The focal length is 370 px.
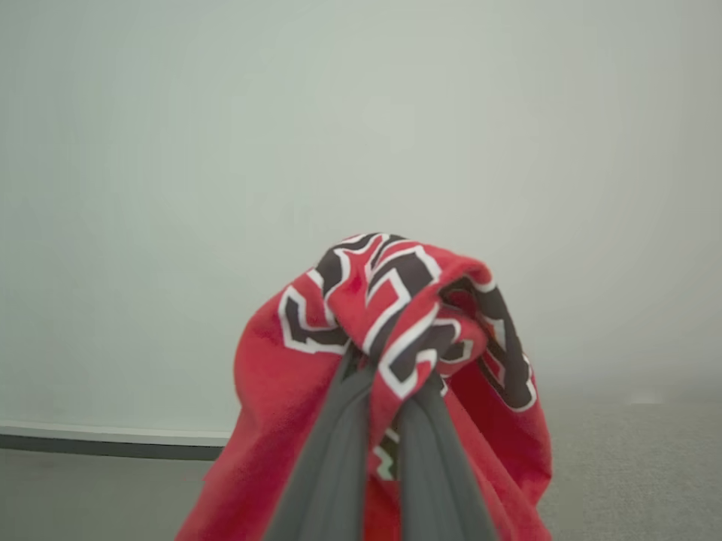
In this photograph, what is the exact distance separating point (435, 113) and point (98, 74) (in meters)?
0.430

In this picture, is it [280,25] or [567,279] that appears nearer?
[280,25]

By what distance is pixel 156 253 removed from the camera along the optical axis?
1.825ft

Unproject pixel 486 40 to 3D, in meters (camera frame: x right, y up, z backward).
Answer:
(0.156, 0.287, -0.458)

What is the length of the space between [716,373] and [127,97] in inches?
41.35

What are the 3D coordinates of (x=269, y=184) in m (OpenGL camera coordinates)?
(-0.125, 0.118, -0.521)

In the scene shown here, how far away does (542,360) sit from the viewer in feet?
1.957

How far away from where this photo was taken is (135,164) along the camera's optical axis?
0.518m

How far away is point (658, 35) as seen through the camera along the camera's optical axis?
0.444 meters

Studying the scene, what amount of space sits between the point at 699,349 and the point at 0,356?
47.89 inches

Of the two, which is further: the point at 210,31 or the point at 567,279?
the point at 567,279

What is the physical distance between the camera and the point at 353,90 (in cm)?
48.2

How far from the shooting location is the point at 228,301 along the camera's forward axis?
22.76 inches

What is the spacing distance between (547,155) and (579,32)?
0.491 ft

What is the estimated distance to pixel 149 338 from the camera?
602 millimetres

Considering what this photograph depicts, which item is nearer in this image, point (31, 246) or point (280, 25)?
point (280, 25)

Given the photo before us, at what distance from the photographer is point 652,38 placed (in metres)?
0.446

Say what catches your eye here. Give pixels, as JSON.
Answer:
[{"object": "red garment", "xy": [263, 429]}]
